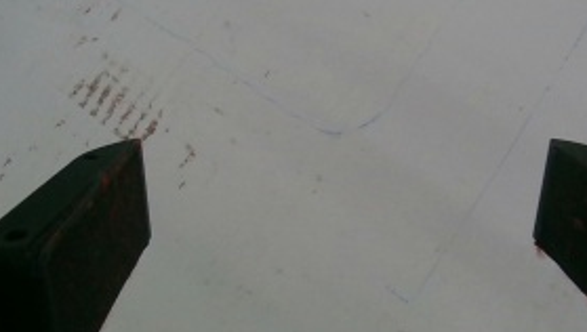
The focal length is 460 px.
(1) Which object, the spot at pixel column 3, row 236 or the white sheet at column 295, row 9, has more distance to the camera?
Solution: the white sheet at column 295, row 9
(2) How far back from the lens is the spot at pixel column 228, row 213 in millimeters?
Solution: 308 mm
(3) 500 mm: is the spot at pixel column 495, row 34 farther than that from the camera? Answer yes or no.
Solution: no
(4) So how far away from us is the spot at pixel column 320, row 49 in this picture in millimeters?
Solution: 322 mm
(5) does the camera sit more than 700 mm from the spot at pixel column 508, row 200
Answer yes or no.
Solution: no
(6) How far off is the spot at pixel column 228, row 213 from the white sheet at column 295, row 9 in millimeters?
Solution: 156 mm
